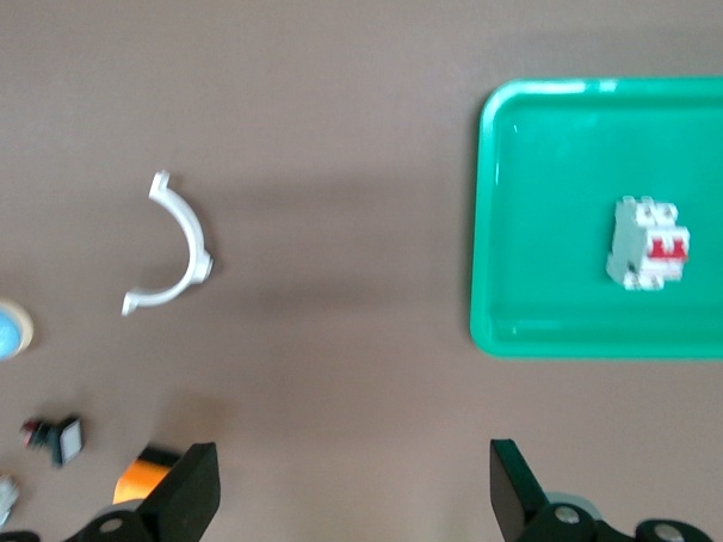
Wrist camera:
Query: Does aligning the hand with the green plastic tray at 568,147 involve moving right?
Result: Yep
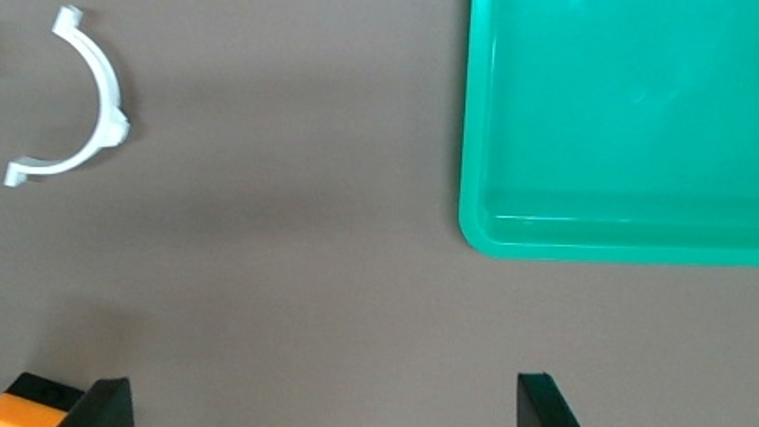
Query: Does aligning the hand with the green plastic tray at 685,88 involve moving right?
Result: Yep
